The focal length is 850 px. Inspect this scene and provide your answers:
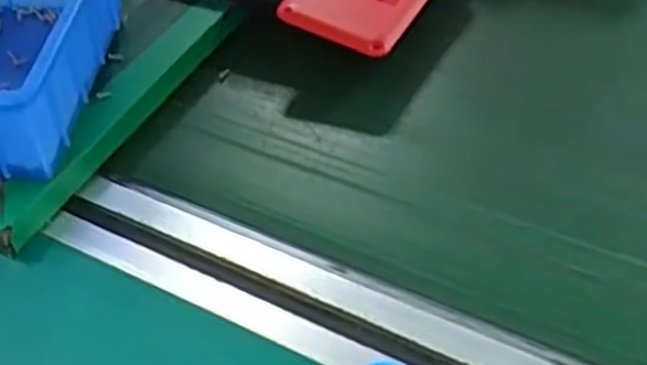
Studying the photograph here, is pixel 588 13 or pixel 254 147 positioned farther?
pixel 588 13

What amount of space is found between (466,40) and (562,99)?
6.2cm

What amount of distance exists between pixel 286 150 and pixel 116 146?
0.081m

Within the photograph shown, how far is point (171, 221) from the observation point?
37.7 cm

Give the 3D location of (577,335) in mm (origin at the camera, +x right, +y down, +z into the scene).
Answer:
(93, 56, 333)

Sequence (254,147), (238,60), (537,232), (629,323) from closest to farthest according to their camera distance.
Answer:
(629,323) < (537,232) < (254,147) < (238,60)

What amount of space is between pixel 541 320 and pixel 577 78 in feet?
0.492

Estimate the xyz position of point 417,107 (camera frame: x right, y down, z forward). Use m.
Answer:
(0.046, -0.037, 0.428)

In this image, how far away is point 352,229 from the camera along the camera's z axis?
0.374 metres

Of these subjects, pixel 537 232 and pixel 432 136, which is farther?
pixel 432 136

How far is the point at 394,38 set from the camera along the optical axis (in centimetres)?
42.7

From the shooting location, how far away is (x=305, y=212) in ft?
1.258

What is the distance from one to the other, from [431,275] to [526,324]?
41 millimetres

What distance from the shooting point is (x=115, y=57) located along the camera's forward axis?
429mm

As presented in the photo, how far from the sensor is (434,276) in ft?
1.165

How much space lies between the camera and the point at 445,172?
1.304 feet

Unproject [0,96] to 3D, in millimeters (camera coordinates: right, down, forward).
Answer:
(-130, -34, 330)

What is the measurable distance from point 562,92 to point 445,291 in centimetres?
14.0

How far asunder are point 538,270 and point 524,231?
0.072ft

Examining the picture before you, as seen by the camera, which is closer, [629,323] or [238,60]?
[629,323]

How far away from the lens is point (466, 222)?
0.375 m

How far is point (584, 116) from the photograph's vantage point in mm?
421

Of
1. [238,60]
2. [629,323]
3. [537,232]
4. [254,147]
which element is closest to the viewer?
[629,323]
